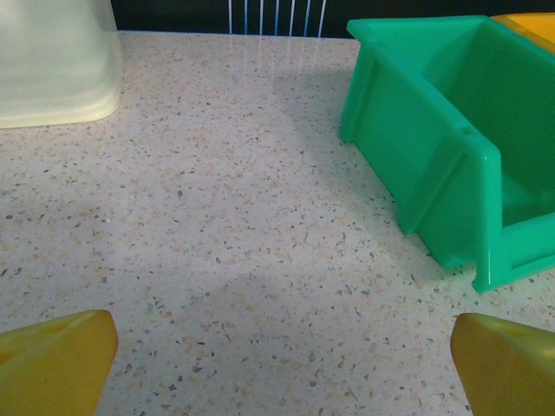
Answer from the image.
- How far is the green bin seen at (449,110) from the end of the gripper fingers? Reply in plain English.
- It measures 0.138 metres.
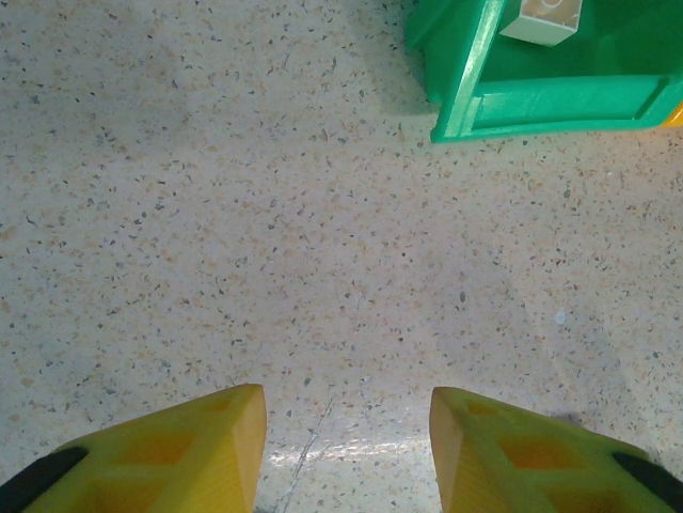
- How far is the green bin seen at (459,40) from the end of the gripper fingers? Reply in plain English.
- It measures 0.144 metres.
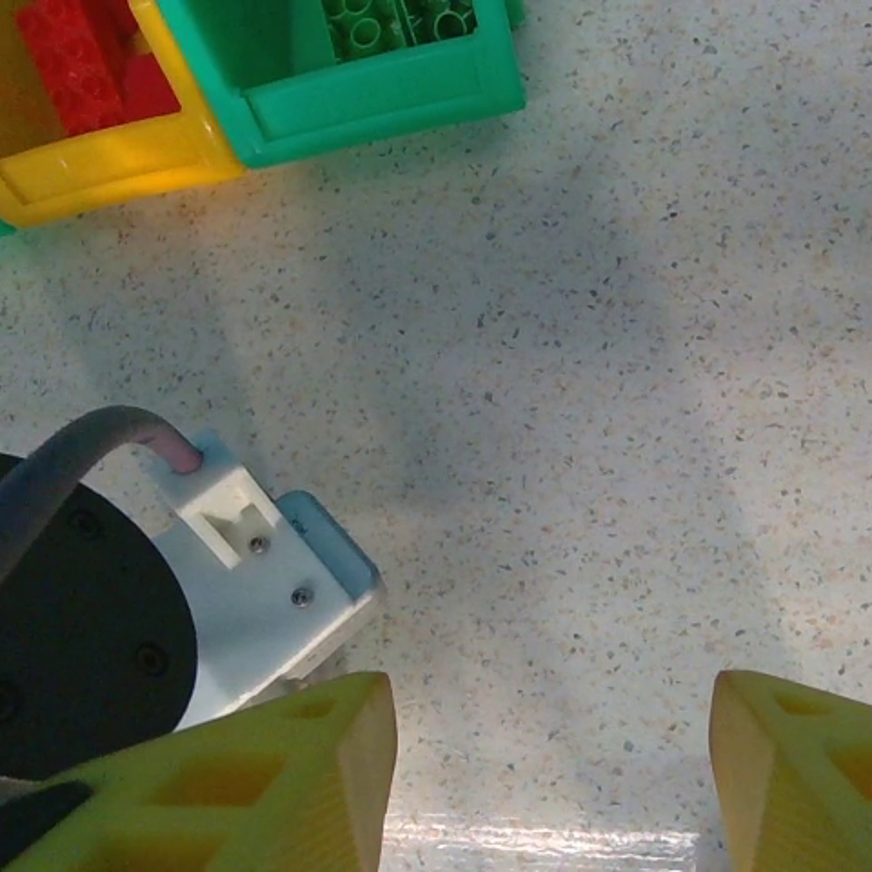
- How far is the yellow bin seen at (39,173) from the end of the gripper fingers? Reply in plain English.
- It measures 0.334 metres.
